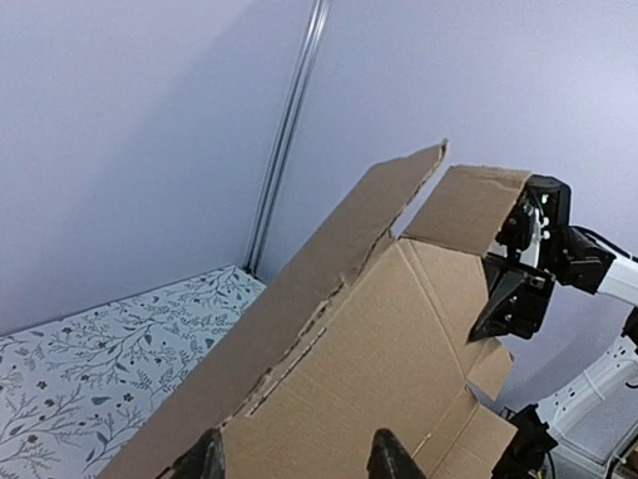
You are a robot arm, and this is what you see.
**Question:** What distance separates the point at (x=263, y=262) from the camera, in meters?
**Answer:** 1.140m.

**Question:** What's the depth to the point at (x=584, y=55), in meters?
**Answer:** 0.639m.

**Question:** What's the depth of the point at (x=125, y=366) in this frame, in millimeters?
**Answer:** 654mm.

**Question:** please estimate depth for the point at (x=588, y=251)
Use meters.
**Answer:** 0.435m.

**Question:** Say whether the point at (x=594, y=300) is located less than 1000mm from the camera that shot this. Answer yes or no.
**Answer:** Yes.

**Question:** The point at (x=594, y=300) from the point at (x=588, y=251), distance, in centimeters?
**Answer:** 36.1cm.

